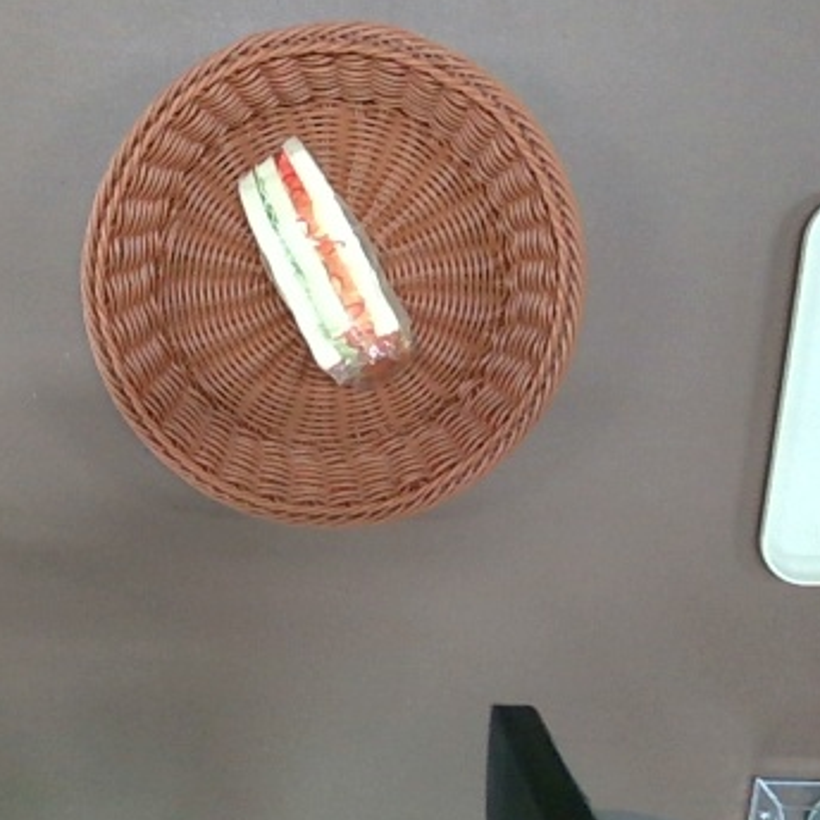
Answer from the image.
Of the two sideways gaps around the basket seen at (168, 365), is the gap to the left border the smaller one?
Answer: yes
Which side should I shove the basket seen at (168, 365) from, left or right, so it slides out of the frame across the closer side edge?
Answer: right
